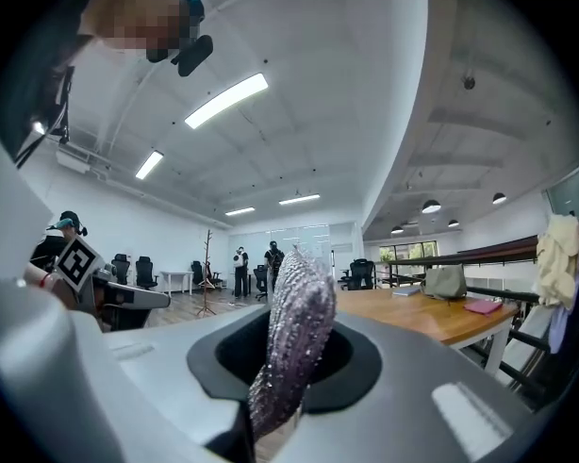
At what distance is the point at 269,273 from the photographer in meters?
3.078

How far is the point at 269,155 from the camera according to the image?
11.006ft

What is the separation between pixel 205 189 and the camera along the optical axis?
4.471 metres

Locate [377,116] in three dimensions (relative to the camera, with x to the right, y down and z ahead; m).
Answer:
(1.248, -1.637, 1.526)

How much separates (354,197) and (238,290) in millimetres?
4846

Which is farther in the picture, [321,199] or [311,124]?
[321,199]

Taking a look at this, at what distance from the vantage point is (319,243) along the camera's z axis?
15.132ft

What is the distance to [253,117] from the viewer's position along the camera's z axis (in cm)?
233.5

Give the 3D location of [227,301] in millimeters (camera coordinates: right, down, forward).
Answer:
(-1695, 1912, 3482)

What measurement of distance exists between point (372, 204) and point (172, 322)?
445.7 cm

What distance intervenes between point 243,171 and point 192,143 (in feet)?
5.081

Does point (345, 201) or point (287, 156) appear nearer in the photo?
point (287, 156)

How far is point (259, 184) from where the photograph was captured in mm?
4543

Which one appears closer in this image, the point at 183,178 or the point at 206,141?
the point at 206,141

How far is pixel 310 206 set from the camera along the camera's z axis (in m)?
5.018

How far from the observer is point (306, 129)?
8.802 ft

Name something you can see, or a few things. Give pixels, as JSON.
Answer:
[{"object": "scrubber", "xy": [297, 323]}]

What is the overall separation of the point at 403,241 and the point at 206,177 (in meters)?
7.848
